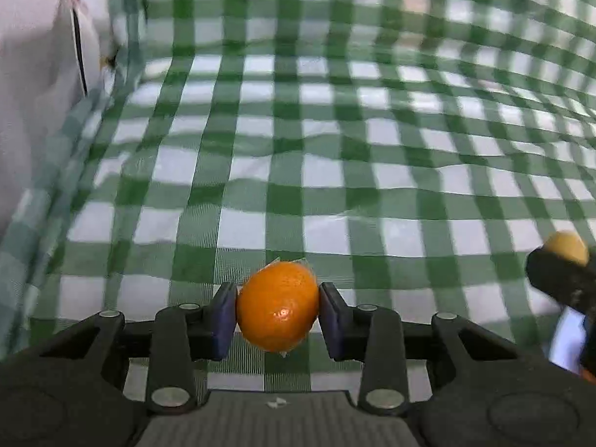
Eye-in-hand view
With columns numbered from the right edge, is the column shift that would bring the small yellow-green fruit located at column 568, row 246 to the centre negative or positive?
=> positive
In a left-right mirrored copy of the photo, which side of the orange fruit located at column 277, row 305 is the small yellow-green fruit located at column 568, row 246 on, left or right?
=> left
